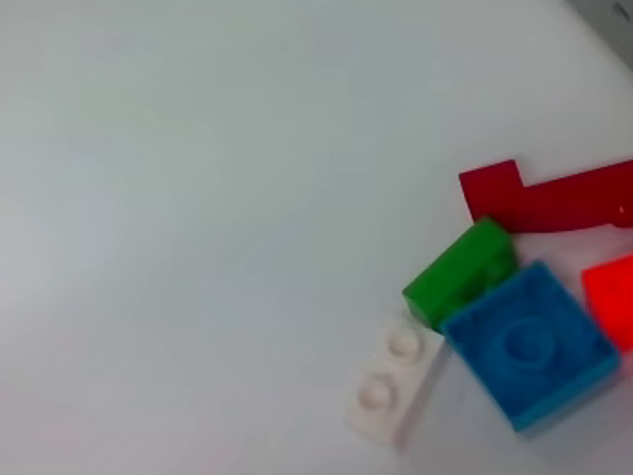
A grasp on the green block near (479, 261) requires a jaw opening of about 14 mm.
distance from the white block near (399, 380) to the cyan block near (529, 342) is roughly 36 mm
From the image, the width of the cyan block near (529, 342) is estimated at 31 mm.
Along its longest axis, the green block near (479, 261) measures 32 mm.
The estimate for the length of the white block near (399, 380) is 33 mm.
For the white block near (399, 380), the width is 16 mm.
